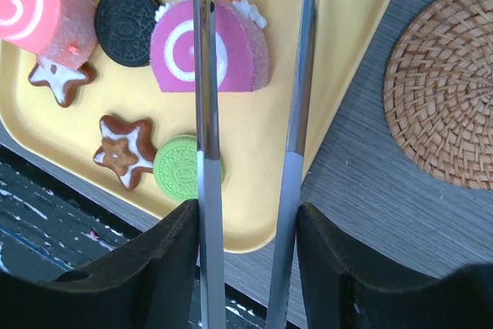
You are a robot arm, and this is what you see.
Give me the signed offset of the pink swirl roll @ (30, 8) from the camera along each of the axes x forward, y left, z up, in mm.
Answer: (196, 121, 85)
